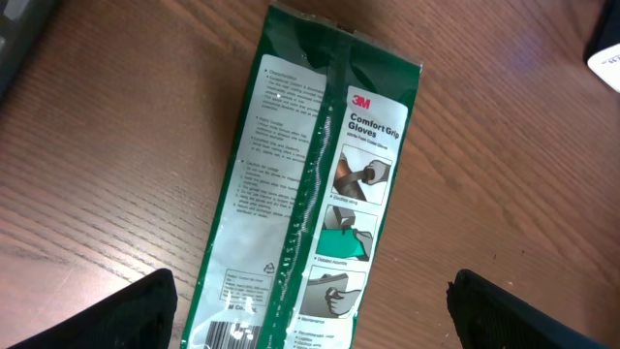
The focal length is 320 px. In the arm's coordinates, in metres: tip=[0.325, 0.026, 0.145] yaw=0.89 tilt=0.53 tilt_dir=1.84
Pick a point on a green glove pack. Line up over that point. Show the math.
Green glove pack: pixel (332, 90)
Spot straight below the gripper: (248, 214)
Offset right in the image ~ 0.063 m
Offset up in the image ~ 0.094 m
Image right, in the arm's axes = (cos(yaw), sin(yaw)) = (cos(0.89), sin(0.89)) = (0.629, 0.777)
Image up, in the arm's axes = (-sin(yaw), cos(yaw)) = (-0.777, 0.629)
Move = offset right * image right + offset up * image up = 0.063 * (0.629, 0.777) + 0.094 * (-0.777, 0.629) = (-0.033, 0.108) m
New position = tip + move = (0.325, 0.026) + (-0.033, 0.108) = (0.292, 0.134) m
Length of the move = sqrt((-0.033)**2 + 0.108**2) = 0.113 m
Lined up before moving (within 0.02 m)? 0.113 >= 0.02, so no
